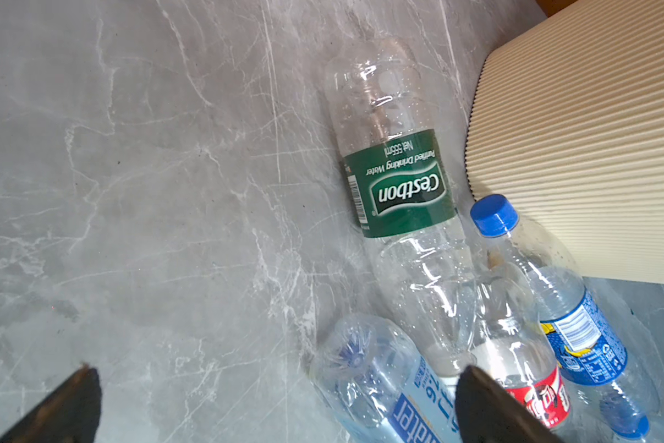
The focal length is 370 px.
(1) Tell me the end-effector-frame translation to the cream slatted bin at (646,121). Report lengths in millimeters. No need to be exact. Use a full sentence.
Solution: Relative to the jaws and in their own frame, the cream slatted bin is 238 mm to the right, 12 mm up and 163 mm forward.
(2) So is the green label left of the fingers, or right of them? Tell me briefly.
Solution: Measured against the claw, the green label lies right.
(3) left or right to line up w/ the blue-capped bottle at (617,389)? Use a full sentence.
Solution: In the photo, the blue-capped bottle at (617,389) is found to the right of the gripper.
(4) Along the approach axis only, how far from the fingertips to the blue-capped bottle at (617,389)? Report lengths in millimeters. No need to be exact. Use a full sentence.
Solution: To be level with the blue-capped bottle at (617,389), the gripper must still advance 145 mm.
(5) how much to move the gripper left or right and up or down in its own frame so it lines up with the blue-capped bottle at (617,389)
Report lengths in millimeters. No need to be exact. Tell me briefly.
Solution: Shift 295 mm to the right and 208 mm down.
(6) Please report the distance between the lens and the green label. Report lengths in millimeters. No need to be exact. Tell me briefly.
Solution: The depth at the green label is 235 mm.
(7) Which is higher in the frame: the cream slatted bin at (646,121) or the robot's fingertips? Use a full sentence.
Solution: The cream slatted bin at (646,121) is higher in the frame.
